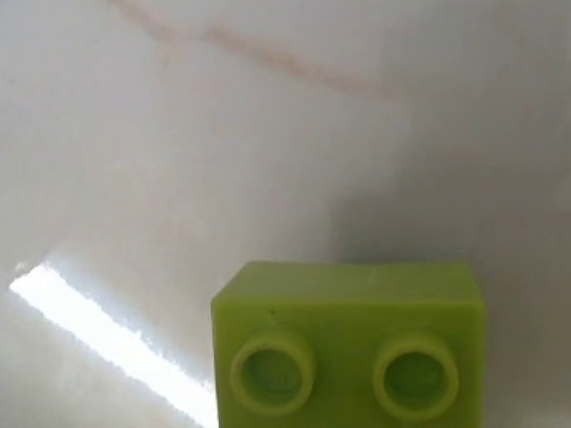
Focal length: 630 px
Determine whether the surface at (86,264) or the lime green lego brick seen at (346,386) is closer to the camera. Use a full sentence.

Of the two, the surface at (86,264) and the lime green lego brick seen at (346,386), the one nearest the camera is the lime green lego brick seen at (346,386).

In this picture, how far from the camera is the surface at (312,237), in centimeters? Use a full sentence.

The estimated depth of the surface at (312,237) from the camera is 10.4 cm.

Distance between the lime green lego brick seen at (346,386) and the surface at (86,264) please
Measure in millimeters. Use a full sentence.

distance from the lime green lego brick seen at (346,386) to the surface at (86,264) is roughly 60 mm

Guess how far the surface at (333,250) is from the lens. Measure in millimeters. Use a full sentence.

The surface at (333,250) appears at a camera distance of 103 mm.

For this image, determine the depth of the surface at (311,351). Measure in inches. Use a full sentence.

The distance from the camera to the surface at (311,351) is 2.9 in.

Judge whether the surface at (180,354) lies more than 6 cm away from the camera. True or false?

True

